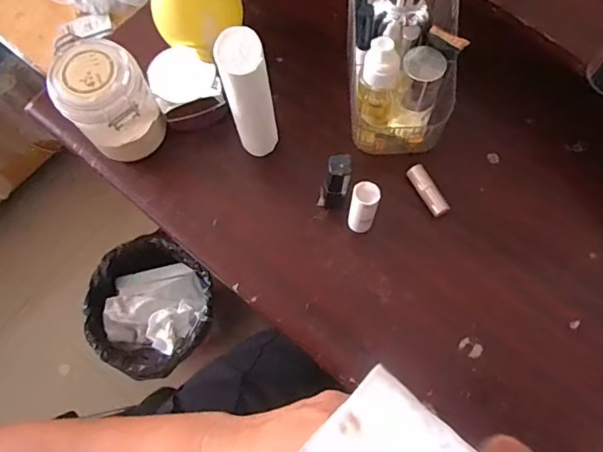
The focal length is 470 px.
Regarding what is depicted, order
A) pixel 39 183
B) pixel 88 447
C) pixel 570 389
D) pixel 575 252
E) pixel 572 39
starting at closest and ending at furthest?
pixel 88 447
pixel 570 389
pixel 575 252
pixel 572 39
pixel 39 183

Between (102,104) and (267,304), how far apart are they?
8.82 inches

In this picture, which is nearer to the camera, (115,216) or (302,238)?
(302,238)

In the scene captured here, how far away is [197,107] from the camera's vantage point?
0.470 metres

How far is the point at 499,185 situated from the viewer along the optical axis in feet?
1.526

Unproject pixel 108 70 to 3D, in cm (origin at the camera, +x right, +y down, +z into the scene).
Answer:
(-16.4, -13.2, 40.8)

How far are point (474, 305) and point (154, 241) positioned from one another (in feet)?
2.246

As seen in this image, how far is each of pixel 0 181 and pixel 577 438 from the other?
119.5 cm

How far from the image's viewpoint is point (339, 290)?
437mm

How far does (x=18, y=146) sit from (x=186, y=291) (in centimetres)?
52.7

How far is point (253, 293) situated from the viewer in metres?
0.442

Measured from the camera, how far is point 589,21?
0.472 meters

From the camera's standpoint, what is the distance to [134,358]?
863mm

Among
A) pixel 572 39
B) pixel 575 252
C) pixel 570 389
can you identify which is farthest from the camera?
pixel 572 39

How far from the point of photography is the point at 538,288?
1.416 ft

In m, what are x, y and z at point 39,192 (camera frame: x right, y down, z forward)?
(-0.646, -0.083, 1.187)

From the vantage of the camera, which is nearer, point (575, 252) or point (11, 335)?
point (575, 252)

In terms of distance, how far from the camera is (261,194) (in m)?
0.471

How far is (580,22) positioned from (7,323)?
1.320 meters

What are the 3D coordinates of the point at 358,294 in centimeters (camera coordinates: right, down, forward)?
(5.2, 6.3, 43.4)

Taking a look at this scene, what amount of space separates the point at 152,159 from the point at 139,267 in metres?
0.493

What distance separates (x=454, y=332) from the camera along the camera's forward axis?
42.0 cm

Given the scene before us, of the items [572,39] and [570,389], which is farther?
[572,39]
